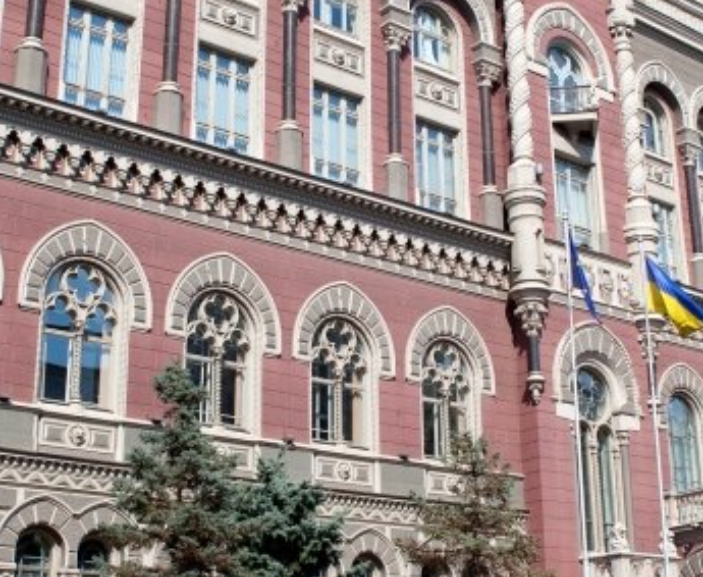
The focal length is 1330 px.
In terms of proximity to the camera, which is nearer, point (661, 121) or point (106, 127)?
point (106, 127)

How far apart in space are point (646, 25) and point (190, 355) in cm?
2008

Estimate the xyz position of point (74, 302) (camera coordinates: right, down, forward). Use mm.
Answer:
(-5468, 274, 26544)

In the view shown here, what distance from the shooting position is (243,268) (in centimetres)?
2900

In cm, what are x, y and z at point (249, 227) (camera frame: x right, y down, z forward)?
(-224, -135, 2939)

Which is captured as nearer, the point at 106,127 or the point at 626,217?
the point at 106,127

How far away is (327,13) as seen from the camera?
109 feet

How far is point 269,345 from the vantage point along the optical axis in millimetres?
29008

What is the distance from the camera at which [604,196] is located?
3708 cm

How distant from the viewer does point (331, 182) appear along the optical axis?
1205 inches

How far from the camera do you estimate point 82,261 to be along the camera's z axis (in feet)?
88.0

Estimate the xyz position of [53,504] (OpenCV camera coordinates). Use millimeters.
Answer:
(-5460, 3966, 24816)

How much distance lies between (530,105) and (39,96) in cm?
1454

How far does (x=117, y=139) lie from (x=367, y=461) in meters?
9.03

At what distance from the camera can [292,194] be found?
98.9 feet

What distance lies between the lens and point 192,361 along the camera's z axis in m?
27.9

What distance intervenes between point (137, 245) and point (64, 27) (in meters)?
4.95

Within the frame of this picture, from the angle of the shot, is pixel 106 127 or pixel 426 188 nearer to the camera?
pixel 106 127

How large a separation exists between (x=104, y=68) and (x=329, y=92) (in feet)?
20.2

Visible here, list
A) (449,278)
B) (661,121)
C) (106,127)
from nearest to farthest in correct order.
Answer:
(106,127) → (449,278) → (661,121)

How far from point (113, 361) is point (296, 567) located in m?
9.36

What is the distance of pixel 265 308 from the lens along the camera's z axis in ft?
95.6

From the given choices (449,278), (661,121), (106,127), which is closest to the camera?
(106,127)
